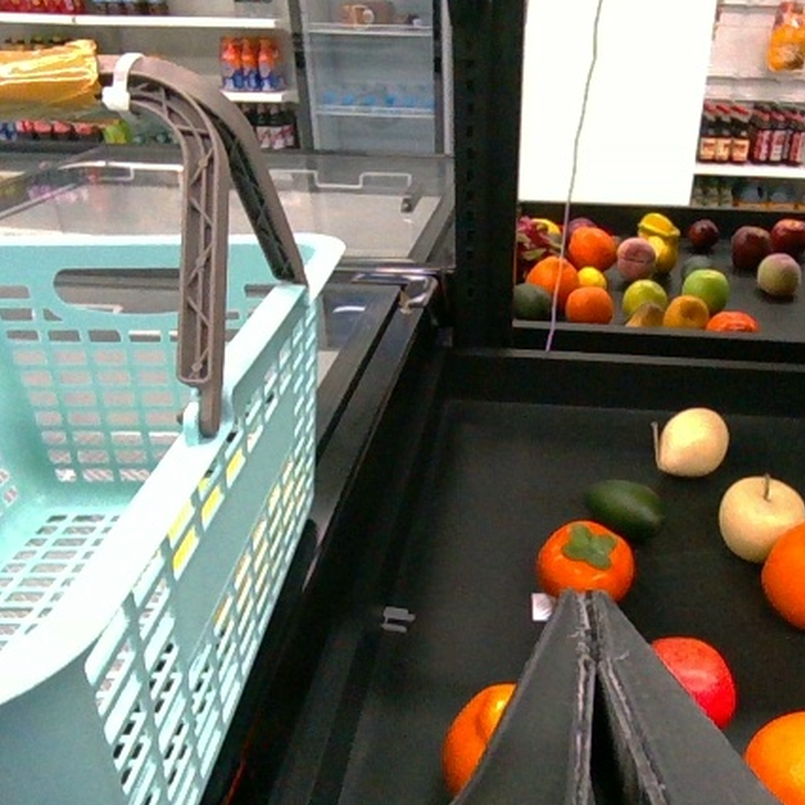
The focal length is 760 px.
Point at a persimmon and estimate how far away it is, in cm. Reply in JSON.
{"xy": [588, 556], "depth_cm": 66.1}
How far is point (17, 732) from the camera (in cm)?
19.8
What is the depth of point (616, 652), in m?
0.084
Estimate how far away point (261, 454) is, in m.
0.341
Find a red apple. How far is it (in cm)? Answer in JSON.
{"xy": [700, 675], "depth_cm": 54.5}
